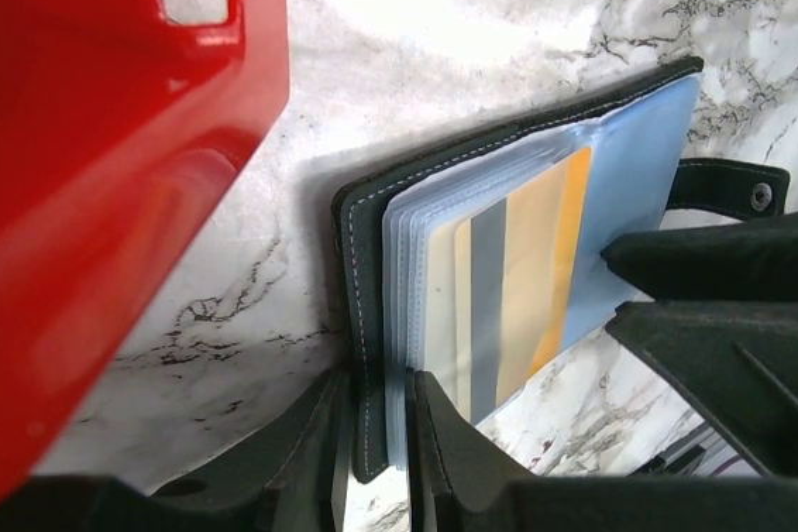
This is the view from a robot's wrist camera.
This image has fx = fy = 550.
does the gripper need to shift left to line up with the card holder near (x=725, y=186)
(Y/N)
N
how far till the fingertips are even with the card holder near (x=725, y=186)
9.4 centimetres
